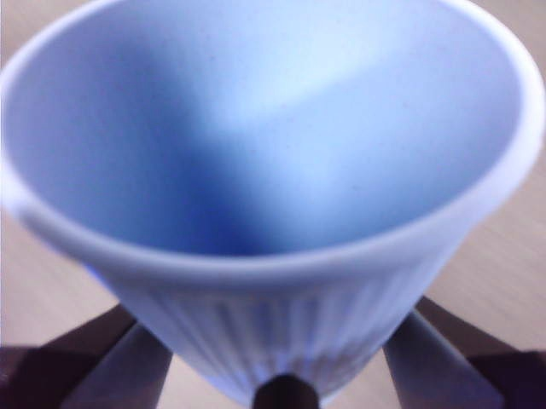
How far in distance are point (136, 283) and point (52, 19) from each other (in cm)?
42.5

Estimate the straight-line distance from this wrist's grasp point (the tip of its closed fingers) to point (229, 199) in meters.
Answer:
0.033

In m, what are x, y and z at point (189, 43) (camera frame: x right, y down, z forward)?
(-0.023, -0.041, 0.099)

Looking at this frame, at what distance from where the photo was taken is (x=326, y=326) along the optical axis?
75 millimetres

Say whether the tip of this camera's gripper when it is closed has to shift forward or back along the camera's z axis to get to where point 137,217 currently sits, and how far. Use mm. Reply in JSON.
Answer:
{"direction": "back", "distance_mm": 27}

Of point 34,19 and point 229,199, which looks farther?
point 34,19

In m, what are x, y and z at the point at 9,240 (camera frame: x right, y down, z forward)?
(-0.195, 0.027, 0.278)

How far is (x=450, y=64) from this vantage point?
3.29 inches

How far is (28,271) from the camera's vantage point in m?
0.271

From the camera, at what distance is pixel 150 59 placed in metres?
0.096

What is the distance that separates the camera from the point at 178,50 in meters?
0.099

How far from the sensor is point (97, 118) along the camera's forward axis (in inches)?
3.54

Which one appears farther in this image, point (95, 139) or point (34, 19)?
point (34, 19)

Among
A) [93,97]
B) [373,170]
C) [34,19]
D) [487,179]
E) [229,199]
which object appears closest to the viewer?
[487,179]

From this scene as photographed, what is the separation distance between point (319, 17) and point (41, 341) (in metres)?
0.266

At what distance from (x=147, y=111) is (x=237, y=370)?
2.70 inches

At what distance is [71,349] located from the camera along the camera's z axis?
7.2 cm

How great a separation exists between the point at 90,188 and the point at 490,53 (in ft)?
0.290

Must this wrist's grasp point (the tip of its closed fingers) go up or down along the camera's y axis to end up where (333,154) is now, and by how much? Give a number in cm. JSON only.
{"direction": "up", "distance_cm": 4.2}

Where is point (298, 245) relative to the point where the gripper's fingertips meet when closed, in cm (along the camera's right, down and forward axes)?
(0.8, -0.8, 2.5)

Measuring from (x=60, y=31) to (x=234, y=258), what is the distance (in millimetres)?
103

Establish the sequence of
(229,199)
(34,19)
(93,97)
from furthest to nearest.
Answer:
(34,19) → (229,199) → (93,97)

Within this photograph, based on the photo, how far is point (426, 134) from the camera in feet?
0.307

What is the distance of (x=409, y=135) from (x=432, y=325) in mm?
47

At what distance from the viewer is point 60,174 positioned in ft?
0.258

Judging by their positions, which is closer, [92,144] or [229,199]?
[92,144]

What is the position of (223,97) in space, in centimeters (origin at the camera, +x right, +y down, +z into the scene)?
(-1.7, -3.1, 11.3)
